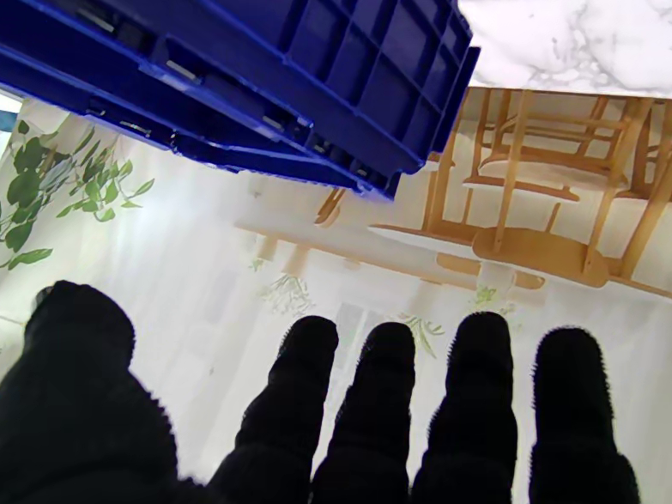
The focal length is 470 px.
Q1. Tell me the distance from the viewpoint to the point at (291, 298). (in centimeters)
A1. 72.1 centimeters.

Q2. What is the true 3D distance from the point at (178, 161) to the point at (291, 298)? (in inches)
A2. 12.2 inches.

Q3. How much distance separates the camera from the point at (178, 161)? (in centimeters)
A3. 79.9 centimeters.

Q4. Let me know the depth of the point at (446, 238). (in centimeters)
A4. 68.4 centimeters.

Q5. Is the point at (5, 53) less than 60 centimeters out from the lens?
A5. Yes.

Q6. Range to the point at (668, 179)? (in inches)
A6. 22.9 inches.

